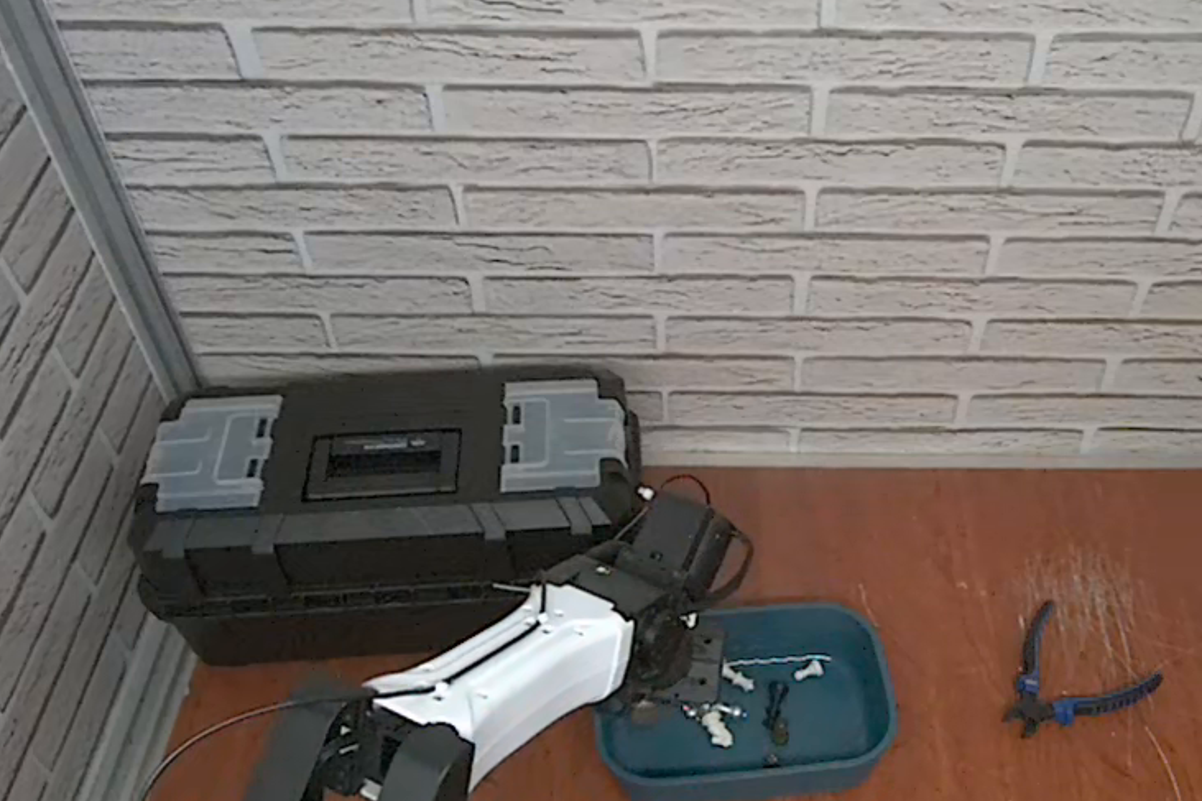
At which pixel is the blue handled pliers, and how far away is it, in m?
(1030, 709), 1.032 m
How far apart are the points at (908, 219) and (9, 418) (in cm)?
75.0
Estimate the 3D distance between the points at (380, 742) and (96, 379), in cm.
66.5
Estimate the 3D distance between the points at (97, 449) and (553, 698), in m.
0.637
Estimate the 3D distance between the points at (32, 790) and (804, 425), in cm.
77.4
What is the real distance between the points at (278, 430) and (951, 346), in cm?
62.7
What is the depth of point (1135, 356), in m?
1.169
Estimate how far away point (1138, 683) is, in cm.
106.1
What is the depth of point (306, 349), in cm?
116.0
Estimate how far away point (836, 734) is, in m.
1.026
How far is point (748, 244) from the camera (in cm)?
107.6
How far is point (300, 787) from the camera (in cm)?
53.6
